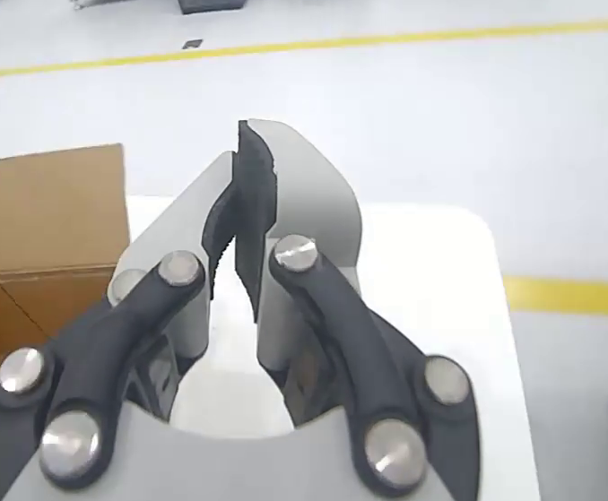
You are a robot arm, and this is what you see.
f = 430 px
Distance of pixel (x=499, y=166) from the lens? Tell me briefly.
Depth: 1.50 m.

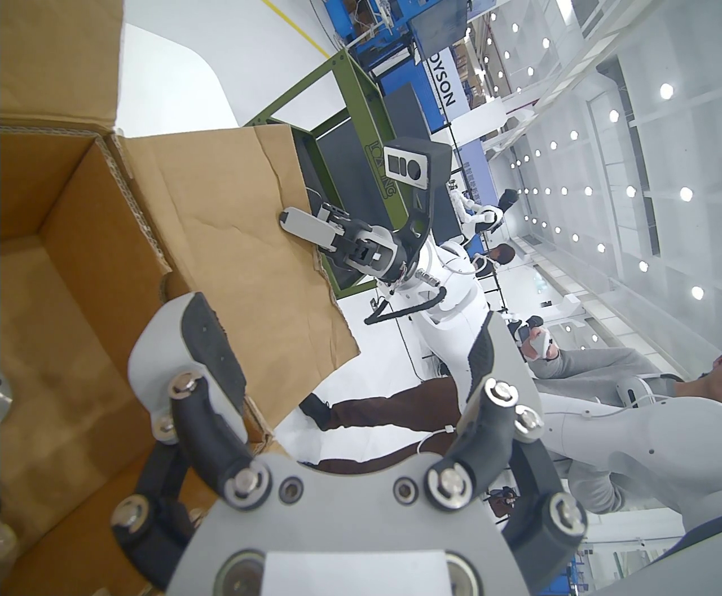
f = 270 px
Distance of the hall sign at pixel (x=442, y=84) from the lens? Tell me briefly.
Depth: 4.69 m.

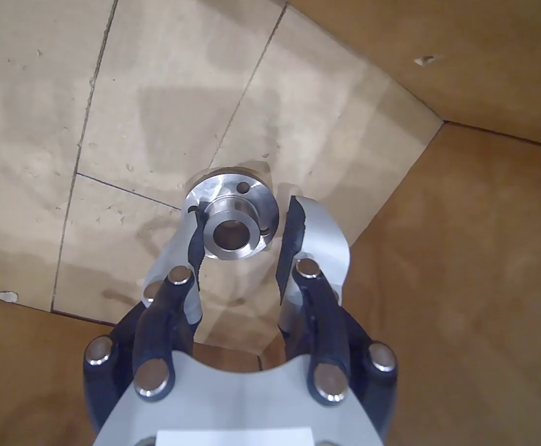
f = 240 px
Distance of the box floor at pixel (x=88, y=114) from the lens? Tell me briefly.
Depth: 0.10 m.

